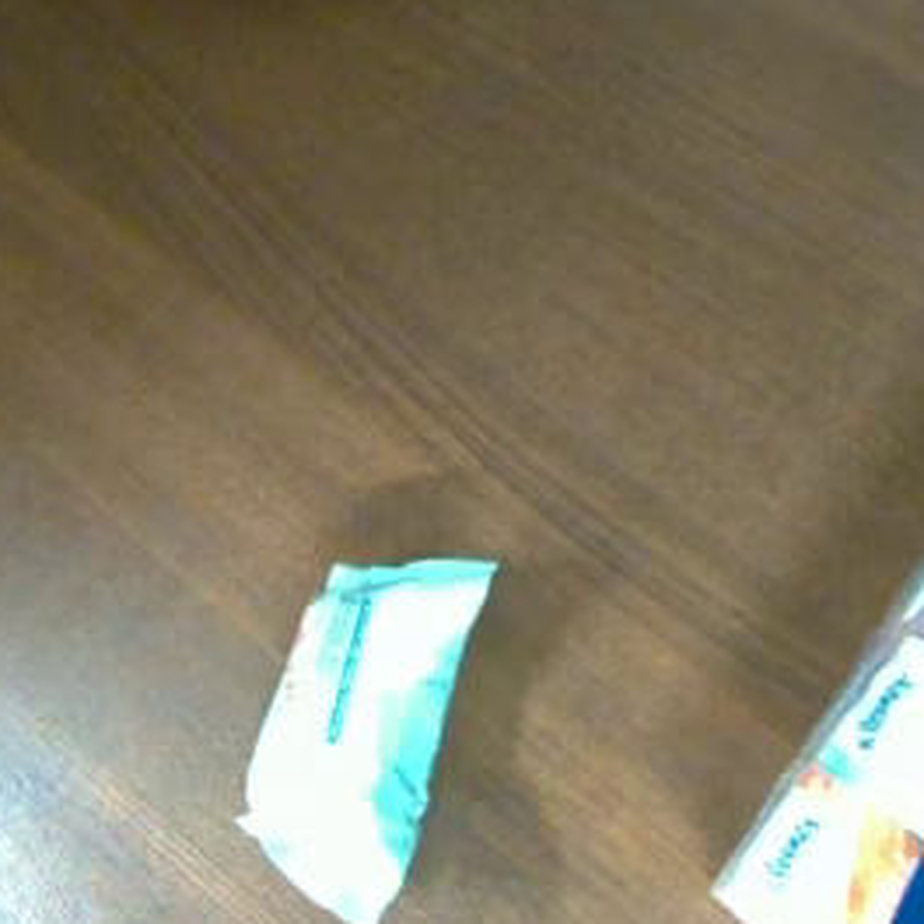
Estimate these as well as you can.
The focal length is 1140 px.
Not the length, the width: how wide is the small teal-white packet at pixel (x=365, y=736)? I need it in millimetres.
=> 61 mm
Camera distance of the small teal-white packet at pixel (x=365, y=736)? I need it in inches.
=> 15.2 in
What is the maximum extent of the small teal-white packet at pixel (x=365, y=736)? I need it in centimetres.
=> 11.3 cm
